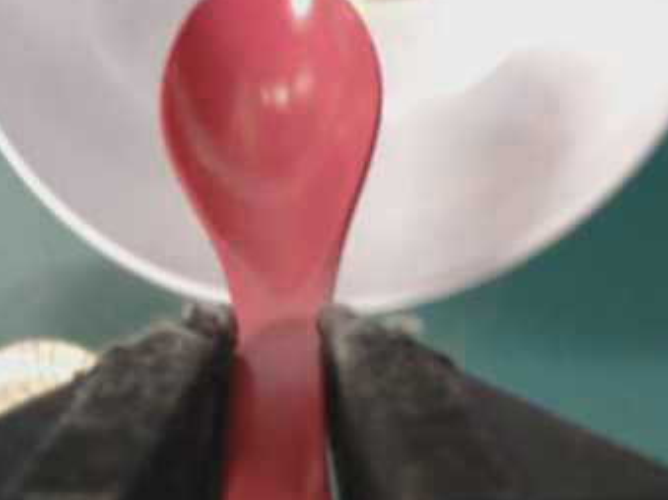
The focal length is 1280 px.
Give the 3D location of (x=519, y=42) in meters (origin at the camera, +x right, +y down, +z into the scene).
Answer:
(0.040, -0.045, 0.279)

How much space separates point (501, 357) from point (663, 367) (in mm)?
35

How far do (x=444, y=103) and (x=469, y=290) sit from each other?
0.142 feet

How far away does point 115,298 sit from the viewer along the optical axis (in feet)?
1.02

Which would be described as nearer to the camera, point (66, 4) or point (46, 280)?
point (66, 4)

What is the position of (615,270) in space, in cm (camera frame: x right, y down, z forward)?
(6.3, 0.5, 28.6)

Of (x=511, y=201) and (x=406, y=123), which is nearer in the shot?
(x=511, y=201)

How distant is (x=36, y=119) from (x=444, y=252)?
8.5 centimetres

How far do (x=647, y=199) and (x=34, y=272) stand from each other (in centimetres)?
14.8

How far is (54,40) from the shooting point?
0.869ft

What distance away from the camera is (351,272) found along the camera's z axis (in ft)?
0.80

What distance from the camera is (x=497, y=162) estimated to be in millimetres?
263

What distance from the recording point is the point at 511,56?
11.00 inches

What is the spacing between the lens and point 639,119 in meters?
0.23

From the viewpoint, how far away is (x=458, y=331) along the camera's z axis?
0.29 metres

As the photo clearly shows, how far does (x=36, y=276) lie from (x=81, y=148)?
7.0 cm

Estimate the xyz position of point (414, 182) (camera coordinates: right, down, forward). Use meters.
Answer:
(0.017, -0.014, 0.272)

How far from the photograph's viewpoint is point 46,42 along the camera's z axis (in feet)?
0.86

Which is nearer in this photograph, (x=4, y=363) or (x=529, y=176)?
(x=529, y=176)

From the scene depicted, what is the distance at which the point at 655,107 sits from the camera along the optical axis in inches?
8.95
